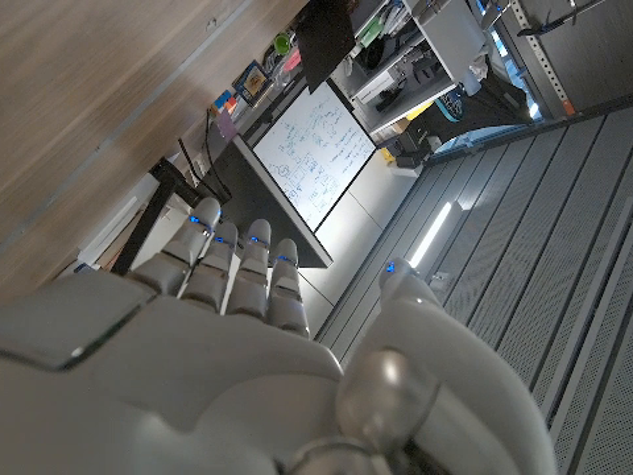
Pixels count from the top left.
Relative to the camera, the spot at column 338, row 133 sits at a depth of 243 cm.
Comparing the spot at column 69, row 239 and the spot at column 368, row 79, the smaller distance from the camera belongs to the spot at column 69, row 239.
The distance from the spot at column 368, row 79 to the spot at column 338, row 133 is 48 cm.
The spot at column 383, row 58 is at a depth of 248 cm.
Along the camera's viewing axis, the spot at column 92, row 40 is 20 cm out.
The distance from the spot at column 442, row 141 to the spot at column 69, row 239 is 298 cm.
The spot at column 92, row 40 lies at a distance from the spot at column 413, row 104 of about 236 cm.
